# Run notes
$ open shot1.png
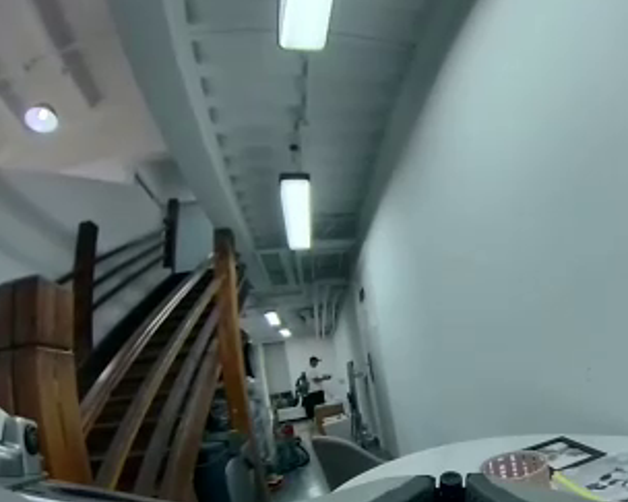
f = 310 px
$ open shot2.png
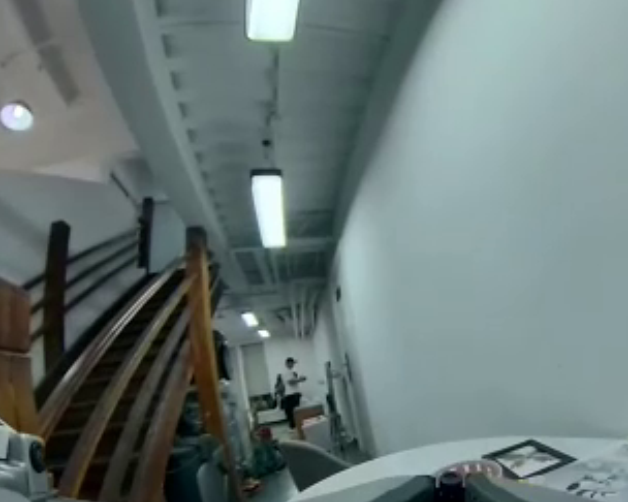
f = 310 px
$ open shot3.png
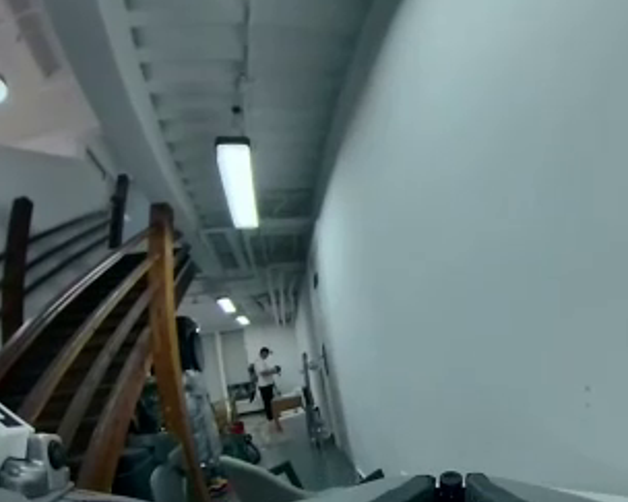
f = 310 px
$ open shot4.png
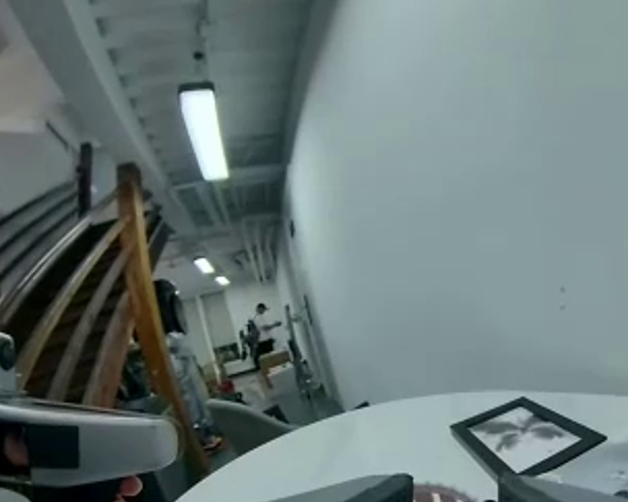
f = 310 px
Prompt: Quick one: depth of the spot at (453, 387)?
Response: The spot at (453, 387) sits about 0.70 m away.

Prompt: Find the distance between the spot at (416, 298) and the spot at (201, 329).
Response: About 4.14 m, straight-line.

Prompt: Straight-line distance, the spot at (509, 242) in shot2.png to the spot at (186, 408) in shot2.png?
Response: About 2.99 m, straight-line.

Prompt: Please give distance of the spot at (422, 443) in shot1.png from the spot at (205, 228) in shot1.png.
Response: Around 3.55 m, point to point.

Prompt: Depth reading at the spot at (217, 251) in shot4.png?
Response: The depth is 4.57 m.

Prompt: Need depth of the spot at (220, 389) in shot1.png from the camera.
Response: Approximately 2.84 m.

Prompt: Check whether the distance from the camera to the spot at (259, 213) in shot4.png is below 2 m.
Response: No.

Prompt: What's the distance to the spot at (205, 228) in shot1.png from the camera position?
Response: 4.22 m or so.

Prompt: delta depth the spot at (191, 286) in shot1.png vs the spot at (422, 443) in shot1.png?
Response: It's 0.43 m deeper.

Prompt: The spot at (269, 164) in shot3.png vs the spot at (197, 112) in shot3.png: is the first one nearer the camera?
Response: No.

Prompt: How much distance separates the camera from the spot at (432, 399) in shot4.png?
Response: Approximately 0.48 m.

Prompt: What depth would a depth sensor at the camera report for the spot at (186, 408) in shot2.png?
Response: Maybe 2.73 m.

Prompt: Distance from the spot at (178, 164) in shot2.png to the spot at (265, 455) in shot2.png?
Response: The distance is about 3.44 m.

